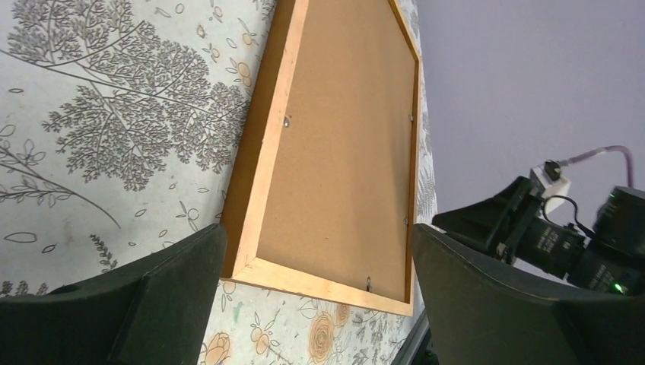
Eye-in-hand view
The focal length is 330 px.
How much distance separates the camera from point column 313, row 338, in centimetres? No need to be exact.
Maybe 27 centimetres.
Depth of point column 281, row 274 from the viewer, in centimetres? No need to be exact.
Looks like 21 centimetres.
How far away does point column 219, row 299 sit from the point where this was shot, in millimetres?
About 190 millimetres from the camera.
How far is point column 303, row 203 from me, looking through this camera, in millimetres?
I'd estimate 253 millimetres.
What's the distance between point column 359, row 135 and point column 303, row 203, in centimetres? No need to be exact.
Around 13 centimetres.
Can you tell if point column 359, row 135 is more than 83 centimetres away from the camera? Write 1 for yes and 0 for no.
0
